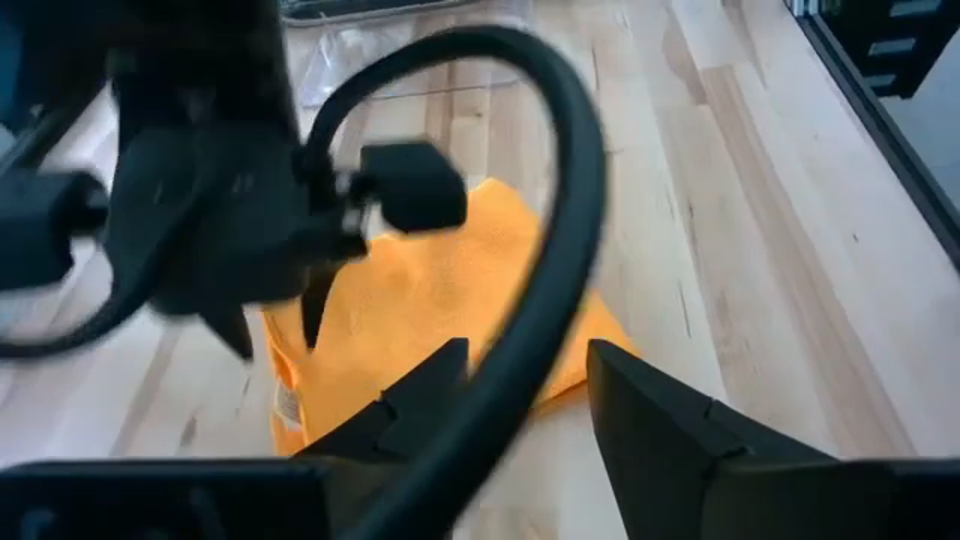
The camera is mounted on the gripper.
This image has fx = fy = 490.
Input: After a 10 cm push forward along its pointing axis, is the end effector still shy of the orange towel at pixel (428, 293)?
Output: yes
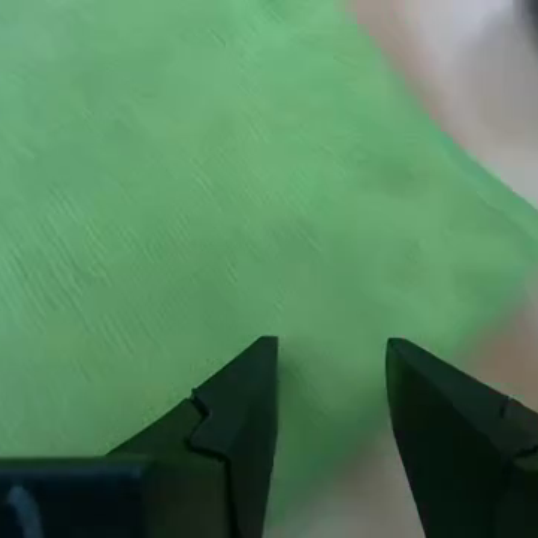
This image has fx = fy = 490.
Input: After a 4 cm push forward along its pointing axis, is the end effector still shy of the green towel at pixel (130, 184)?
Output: no
